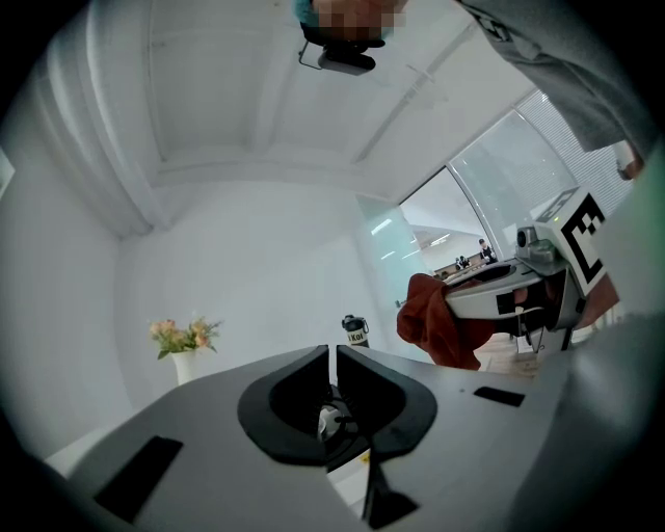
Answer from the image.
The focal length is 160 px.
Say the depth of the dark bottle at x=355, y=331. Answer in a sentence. The z-distance from the camera to the dark bottle at x=355, y=331 is 24.4 in.
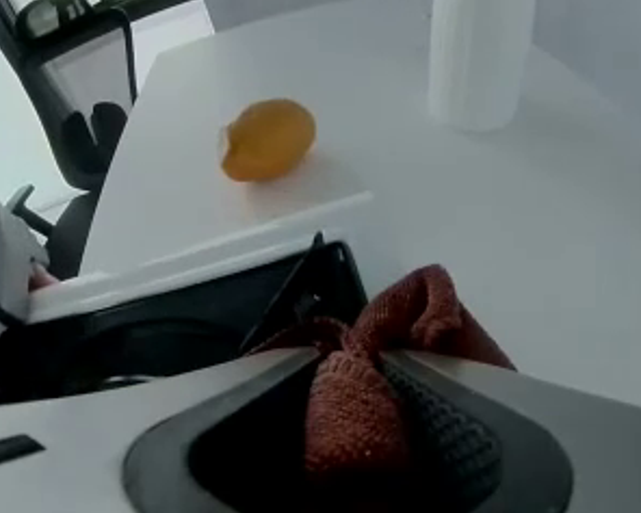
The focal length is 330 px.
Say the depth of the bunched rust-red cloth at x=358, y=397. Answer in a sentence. The z-distance from the camera to the bunched rust-red cloth at x=358, y=397 is 3.8 in.
